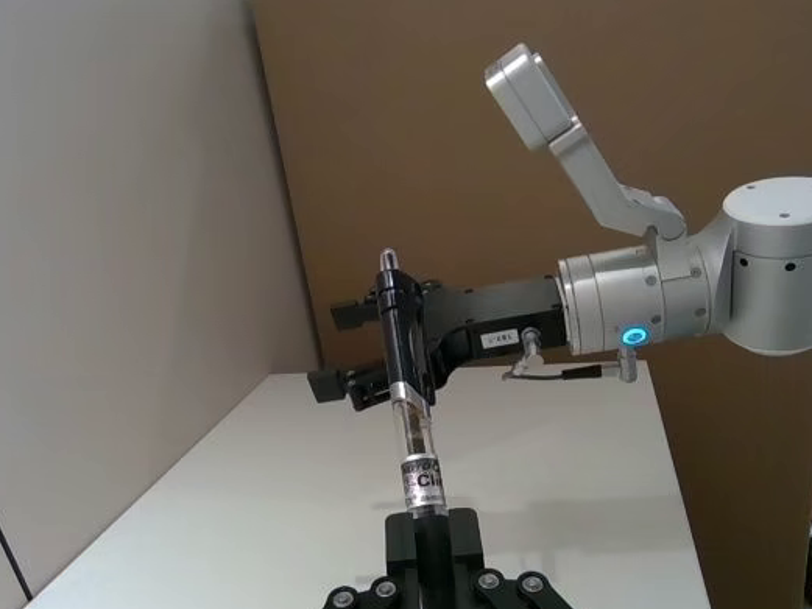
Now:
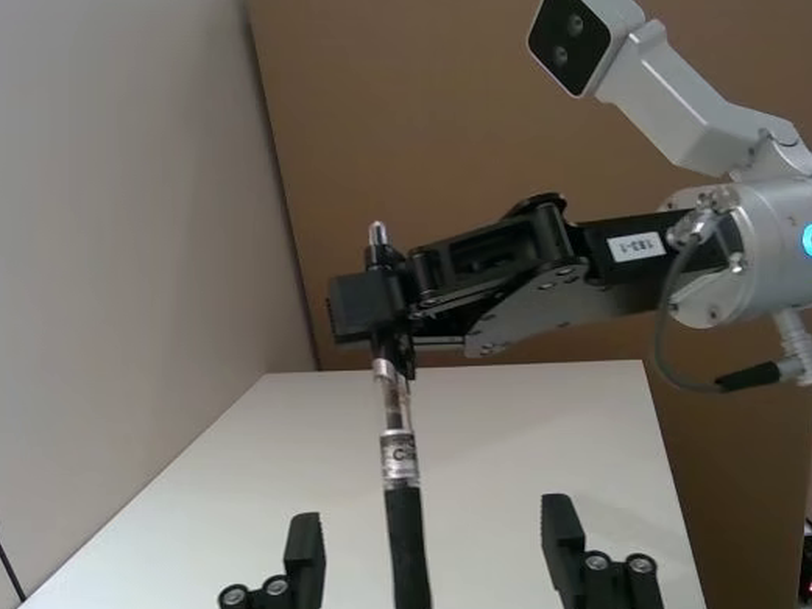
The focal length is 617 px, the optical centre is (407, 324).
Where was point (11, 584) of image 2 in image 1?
[18, 584]
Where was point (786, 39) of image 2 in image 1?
[790, 40]
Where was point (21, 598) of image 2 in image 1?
[27, 598]
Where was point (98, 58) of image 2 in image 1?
[104, 61]
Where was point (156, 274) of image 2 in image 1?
[161, 276]
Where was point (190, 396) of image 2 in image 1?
[195, 397]
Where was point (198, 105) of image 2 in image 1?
[203, 107]
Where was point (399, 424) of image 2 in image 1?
moved
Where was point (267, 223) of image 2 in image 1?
[271, 224]
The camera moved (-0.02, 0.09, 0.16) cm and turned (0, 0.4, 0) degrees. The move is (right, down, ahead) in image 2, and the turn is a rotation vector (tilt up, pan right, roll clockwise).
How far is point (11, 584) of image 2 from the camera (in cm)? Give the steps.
In image 1: (18, 584)
Lens distortion: small
Without the rotation = (18, 584) rotated by (0, -0.4, 0) degrees = (12, 585)
Parallax in x = 12 − 11 = 1 px, too small to triangulate
Depth by eye ≈ 47.5 cm
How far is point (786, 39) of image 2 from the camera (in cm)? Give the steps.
In image 1: (790, 40)
Lens distortion: small
Without the rotation = (790, 40) rotated by (0, -0.4, 0) degrees = (784, 41)
Parallax in x = 784 − 786 = -2 px, too small to triangulate
Depth by eye ≈ 62.5 cm
